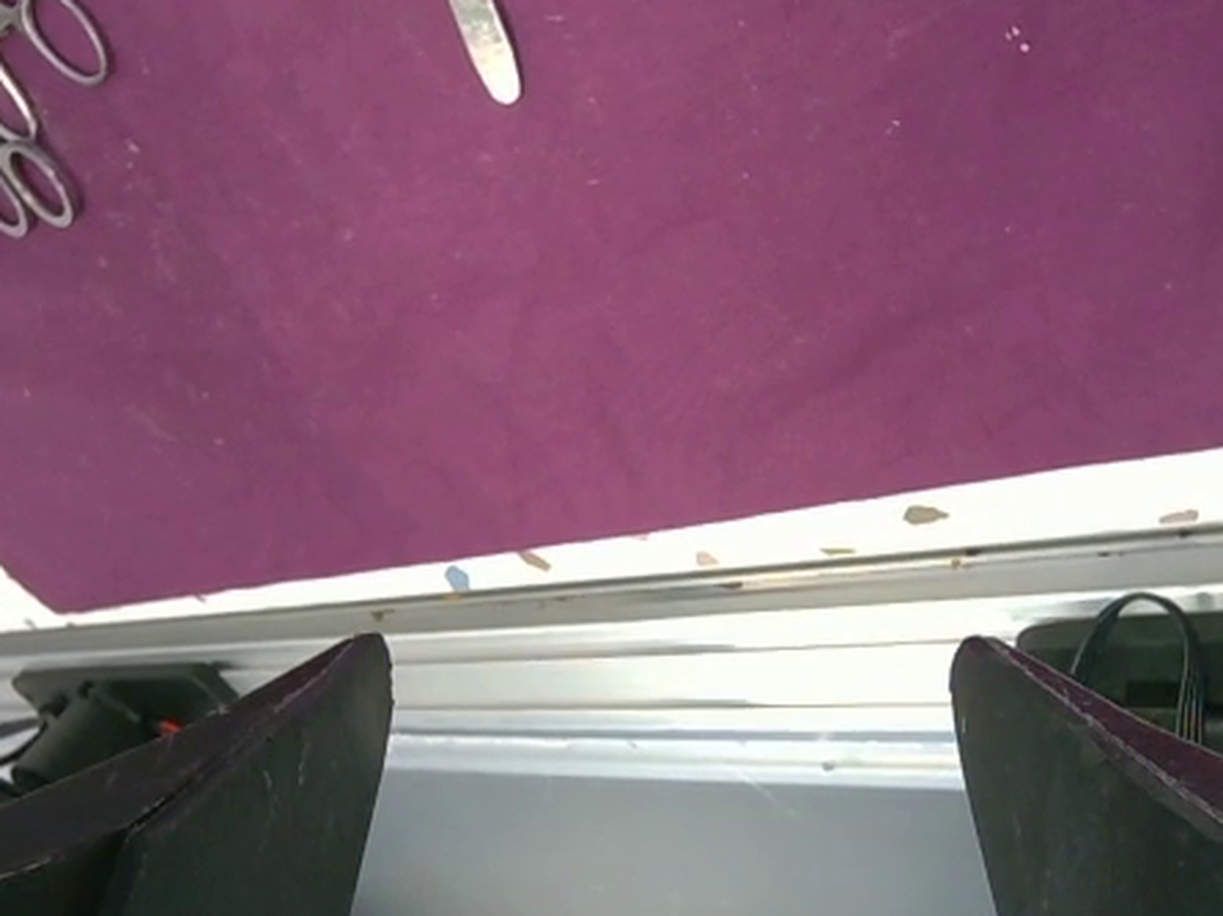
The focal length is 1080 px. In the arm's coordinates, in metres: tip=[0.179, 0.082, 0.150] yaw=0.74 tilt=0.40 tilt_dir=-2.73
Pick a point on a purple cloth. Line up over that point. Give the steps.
Purple cloth: pixel (906, 171)
Spot straight below the gripper: (904, 214)
Error right in the image ≈ -0.001 m
Error up in the image ≈ 0.009 m
Image right, in the arm's axes = (cos(yaw), sin(yaw)) = (cos(0.74), sin(0.74)) = (0.738, 0.674)
Image up, in the arm's axes = (-sin(yaw), cos(yaw)) = (-0.674, 0.738)
Move = error right * image right + error up * image up = -0.001 * (0.738, 0.674) + 0.009 * (-0.674, 0.738) = (-0.007, 0.006) m
New position = tip + move = (0.179, 0.082) + (-0.007, 0.006) = (0.172, 0.088) m
Length of the move = sqrt((-0.007)^2 + 0.006^2) = 0.009 m
Lined up to begin with (within 0.02 m)? 0.009 < 0.02, so yes
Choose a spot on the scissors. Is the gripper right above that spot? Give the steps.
Scissors: pixel (4, 17)
Spot straight below the gripper: (904, 214)
Error right in the image ≈ -0.260 m
Error up in the image ≈ 0.014 m
Image right, in the arm's axes = (cos(yaw), sin(yaw)) = (cos(0.74), sin(0.74)) = (0.738, 0.674)
Image up, in the arm's axes = (-sin(yaw), cos(yaw)) = (-0.674, 0.738)
Move = error right * image right + error up * image up = -0.260 * (0.738, 0.674) + 0.014 * (-0.674, 0.738) = (-0.201, -0.165) m
New position = tip + move = (0.179, 0.082) + (-0.201, -0.165) = (-0.022, -0.083) m
Length of the move = sqrt((-0.201)^2 + (-0.165)^2) = 0.260 m
Lined up (within 0.02 m)? 0.260 >= 0.02, so no
